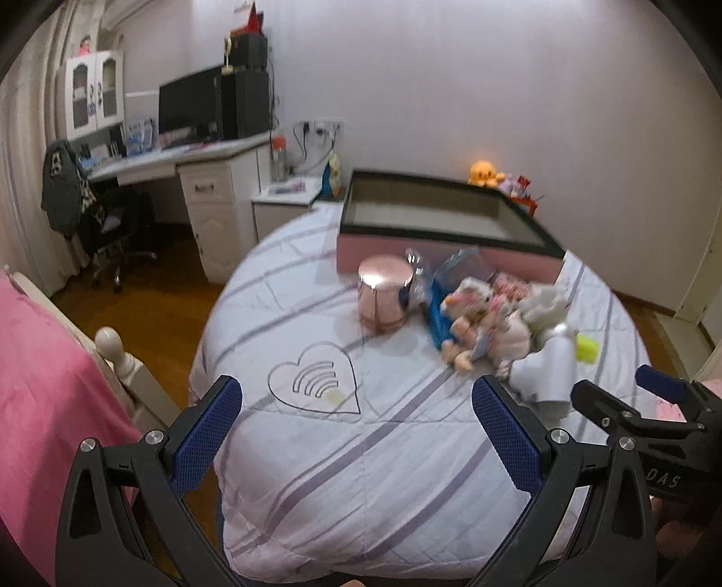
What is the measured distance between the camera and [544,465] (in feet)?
0.18

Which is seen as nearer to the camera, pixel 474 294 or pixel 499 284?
pixel 474 294

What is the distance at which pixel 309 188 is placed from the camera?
1.33m

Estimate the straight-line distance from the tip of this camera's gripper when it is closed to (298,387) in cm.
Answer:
7.5

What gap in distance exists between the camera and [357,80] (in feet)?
3.66

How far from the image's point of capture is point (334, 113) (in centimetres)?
125.3

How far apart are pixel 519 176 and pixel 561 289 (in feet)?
4.36

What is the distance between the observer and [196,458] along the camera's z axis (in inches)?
2.58

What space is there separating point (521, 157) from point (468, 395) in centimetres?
155.3

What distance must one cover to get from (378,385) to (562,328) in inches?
6.66

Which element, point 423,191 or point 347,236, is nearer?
point 347,236

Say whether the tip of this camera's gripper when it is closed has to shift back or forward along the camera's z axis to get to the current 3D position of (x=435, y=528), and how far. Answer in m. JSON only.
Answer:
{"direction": "back", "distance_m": 0.018}

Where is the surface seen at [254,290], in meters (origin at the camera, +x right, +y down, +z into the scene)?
(-0.101, -0.007, 0.267)

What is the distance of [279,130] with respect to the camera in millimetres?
1326

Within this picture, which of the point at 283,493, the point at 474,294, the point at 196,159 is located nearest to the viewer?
the point at 283,493

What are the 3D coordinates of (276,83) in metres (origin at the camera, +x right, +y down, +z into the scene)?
(-0.433, -1.180, 1.162)

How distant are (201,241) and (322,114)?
3.039 ft

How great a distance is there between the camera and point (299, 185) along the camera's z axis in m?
1.31

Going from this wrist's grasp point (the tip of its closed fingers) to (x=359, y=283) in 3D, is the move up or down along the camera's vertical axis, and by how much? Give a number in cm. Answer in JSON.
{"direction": "up", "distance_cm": 4.6}

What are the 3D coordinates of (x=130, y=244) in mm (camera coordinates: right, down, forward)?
(-1536, -360, 1426)

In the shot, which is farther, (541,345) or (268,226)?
(268,226)

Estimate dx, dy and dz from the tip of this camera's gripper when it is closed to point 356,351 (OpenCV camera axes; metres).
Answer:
(0.002, 0.008, 0.086)

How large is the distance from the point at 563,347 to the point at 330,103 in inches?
60.20

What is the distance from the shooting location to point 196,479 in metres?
0.06

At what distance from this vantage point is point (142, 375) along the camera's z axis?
47.3 centimetres

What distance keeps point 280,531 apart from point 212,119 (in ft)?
5.63

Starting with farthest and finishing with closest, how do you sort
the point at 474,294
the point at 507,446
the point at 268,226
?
the point at 268,226
the point at 474,294
the point at 507,446
